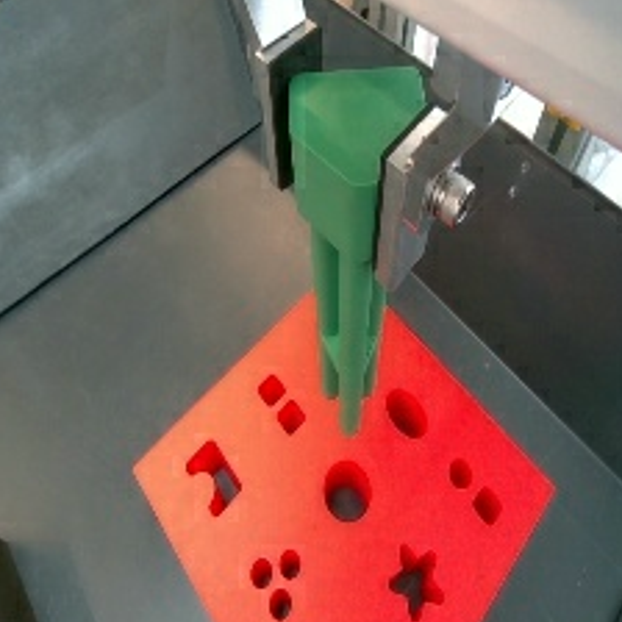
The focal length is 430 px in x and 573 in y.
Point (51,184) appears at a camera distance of 466 mm.
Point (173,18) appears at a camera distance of 508 mm.
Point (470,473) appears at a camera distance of 330 mm.
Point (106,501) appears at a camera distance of 372 mm.
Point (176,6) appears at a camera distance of 508 mm.
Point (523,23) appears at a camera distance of 65 mm.
